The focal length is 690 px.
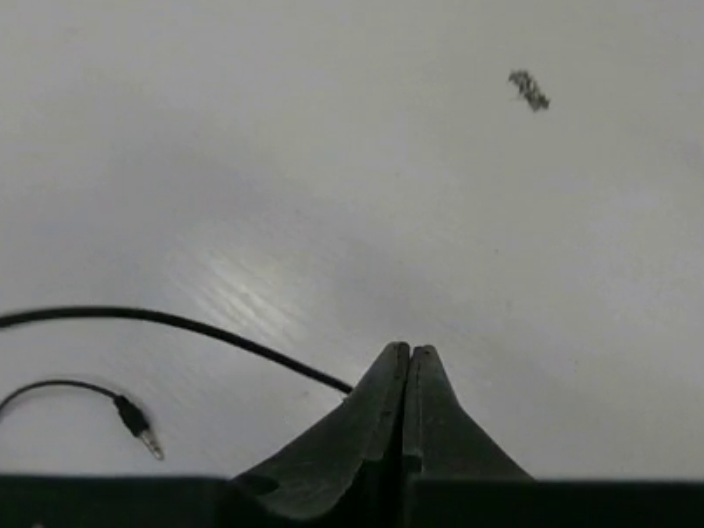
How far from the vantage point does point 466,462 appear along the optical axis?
82 mm

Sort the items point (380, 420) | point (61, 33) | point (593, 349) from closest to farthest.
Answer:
point (380, 420) < point (593, 349) < point (61, 33)

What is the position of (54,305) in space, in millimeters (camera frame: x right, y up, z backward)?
(-146, -21, -357)

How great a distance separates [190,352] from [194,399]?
2.3 centimetres

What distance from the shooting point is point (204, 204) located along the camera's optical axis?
14.38 inches

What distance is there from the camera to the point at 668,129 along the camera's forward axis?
0.333 m

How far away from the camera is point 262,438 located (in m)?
0.309

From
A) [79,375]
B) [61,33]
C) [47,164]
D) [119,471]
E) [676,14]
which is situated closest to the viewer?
[119,471]

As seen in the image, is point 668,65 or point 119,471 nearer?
point 119,471

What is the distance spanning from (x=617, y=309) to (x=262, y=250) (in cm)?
17.4

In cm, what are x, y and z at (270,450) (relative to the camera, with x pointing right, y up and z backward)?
(-3.5, -8.2, -30.6)

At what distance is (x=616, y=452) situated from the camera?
0.906 feet

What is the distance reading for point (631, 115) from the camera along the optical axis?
1.115 ft

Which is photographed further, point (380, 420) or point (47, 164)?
point (47, 164)

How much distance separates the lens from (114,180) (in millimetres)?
382

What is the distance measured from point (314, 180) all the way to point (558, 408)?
167mm

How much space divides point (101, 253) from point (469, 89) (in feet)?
0.687

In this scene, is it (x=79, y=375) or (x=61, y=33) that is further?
(x=61, y=33)

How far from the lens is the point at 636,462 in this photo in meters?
0.273

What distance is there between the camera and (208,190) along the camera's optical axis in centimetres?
36.9

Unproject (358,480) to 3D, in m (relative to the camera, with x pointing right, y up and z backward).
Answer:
(0.001, -0.024, -0.076)

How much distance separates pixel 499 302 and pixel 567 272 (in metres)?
0.035

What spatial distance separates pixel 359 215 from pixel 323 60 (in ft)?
0.337
